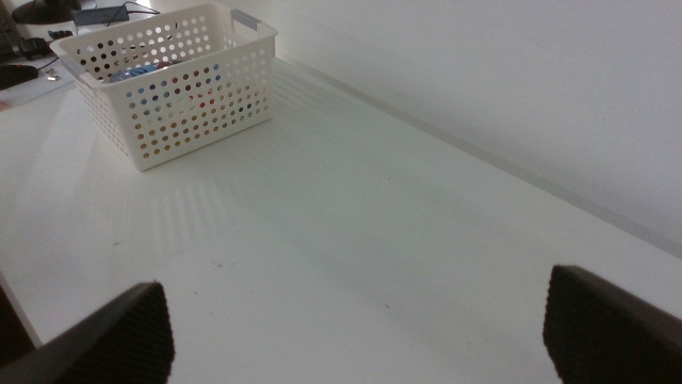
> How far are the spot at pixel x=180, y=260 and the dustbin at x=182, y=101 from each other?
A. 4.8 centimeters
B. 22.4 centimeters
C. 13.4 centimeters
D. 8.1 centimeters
B
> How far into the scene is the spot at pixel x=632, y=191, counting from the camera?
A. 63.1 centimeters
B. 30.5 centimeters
A
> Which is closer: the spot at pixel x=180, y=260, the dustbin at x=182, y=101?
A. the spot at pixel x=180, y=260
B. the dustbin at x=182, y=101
A
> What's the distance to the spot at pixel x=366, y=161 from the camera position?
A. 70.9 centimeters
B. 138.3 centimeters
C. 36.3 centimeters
A
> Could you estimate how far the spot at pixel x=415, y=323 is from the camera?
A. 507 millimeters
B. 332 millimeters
A
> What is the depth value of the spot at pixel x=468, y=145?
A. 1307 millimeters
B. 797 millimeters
B
